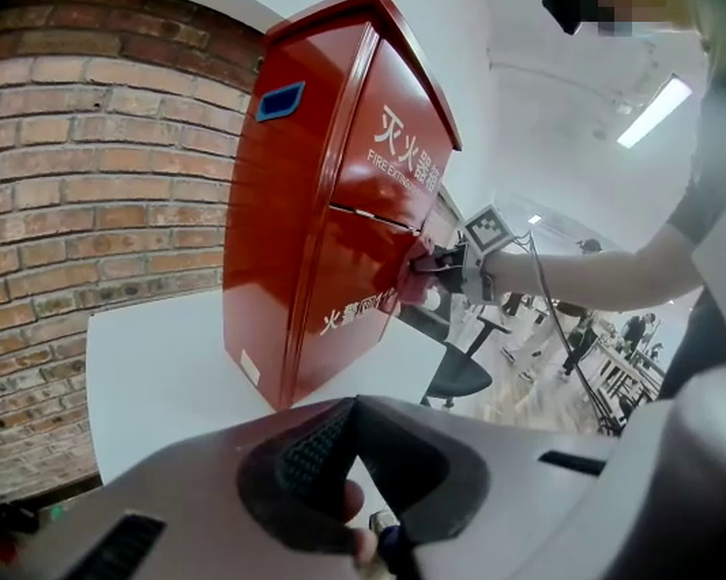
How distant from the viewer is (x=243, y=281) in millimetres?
249

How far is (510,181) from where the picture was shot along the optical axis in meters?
2.66

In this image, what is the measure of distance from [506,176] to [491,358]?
106.30 inches

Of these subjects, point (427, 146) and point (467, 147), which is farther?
point (467, 147)

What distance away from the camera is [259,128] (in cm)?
18.8

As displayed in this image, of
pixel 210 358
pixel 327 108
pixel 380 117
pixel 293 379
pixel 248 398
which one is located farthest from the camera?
pixel 210 358

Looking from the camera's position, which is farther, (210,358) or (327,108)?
(210,358)

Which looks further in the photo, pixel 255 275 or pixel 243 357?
pixel 243 357

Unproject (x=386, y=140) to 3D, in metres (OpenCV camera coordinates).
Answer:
(0.027, -0.165, 0.200)

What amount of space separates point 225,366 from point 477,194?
3055 mm

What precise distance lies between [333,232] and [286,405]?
0.829ft

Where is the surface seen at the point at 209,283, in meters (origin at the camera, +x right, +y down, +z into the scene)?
(-0.439, -0.020, 0.504)

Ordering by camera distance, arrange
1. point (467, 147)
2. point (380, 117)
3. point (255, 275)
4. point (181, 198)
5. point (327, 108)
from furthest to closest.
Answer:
point (467, 147)
point (181, 198)
point (255, 275)
point (380, 117)
point (327, 108)

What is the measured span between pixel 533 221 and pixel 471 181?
2225mm

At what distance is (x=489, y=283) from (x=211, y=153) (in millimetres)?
651

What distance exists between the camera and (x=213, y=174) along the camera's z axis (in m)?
0.39

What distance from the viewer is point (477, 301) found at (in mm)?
339

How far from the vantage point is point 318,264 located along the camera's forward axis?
20.5cm

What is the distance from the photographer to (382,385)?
408mm

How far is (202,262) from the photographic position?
46.4cm

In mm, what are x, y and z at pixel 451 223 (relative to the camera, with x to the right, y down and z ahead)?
(1207, -902, 2641)

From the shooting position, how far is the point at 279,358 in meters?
0.23

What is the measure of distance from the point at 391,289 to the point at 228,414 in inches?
14.30
